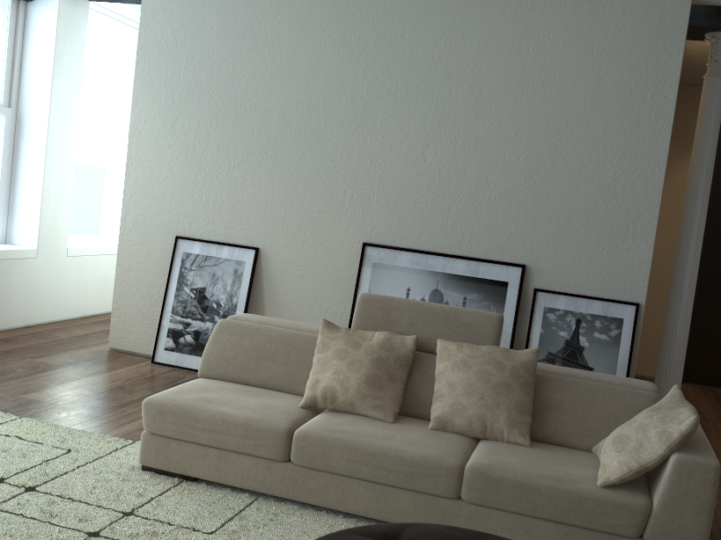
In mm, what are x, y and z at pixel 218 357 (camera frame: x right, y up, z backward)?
(-760, -471, -4231)

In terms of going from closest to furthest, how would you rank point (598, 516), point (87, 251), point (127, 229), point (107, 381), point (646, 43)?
point (598, 516), point (646, 43), point (107, 381), point (127, 229), point (87, 251)

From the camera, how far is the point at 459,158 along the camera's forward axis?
5.46 metres

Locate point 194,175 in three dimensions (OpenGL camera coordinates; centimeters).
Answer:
(-127, 73, -607)

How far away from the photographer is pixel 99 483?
3579mm

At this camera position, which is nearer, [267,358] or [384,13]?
[267,358]

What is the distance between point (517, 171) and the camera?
5.35 metres

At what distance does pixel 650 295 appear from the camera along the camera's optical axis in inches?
310

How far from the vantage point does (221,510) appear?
343 centimetres

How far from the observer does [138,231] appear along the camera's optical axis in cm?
624

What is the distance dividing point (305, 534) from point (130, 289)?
3.54m

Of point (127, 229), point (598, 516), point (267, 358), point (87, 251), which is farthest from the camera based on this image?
point (87, 251)

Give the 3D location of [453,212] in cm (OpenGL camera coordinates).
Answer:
(66, 41, -549)

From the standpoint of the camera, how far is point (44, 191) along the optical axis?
685 centimetres

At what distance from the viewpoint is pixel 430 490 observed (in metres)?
3.35

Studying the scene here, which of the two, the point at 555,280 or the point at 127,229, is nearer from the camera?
the point at 555,280

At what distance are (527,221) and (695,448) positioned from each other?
2.44m

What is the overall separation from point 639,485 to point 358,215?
3.01 m

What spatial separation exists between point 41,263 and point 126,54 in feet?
8.52

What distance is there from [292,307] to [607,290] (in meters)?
2.28

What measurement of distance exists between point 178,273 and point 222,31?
187 cm

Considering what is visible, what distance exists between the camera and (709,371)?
25.7ft

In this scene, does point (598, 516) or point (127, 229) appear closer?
point (598, 516)
